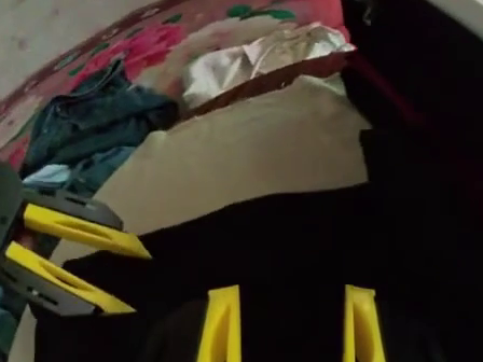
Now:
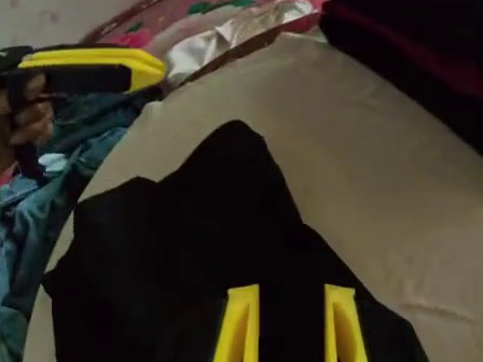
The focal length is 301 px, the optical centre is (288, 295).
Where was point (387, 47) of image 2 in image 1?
[406, 123]
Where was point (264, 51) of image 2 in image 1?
[278, 94]
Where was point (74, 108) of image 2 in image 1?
[88, 110]
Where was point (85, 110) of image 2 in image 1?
[98, 115]
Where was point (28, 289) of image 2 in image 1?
[20, 298]
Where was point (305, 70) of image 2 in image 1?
[315, 129]
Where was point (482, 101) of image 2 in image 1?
out of view
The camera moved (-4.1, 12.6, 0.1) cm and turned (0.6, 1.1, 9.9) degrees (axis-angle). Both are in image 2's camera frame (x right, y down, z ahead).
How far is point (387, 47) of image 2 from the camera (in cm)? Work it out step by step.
Same point in image 1: (406, 123)
Lens distortion: too large to triangulate
Estimated depth ≈ 35.5 cm
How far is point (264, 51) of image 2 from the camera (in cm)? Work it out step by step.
Same point in image 1: (278, 94)
Lens distortion: too large to triangulate
Estimated depth ≈ 49.1 cm
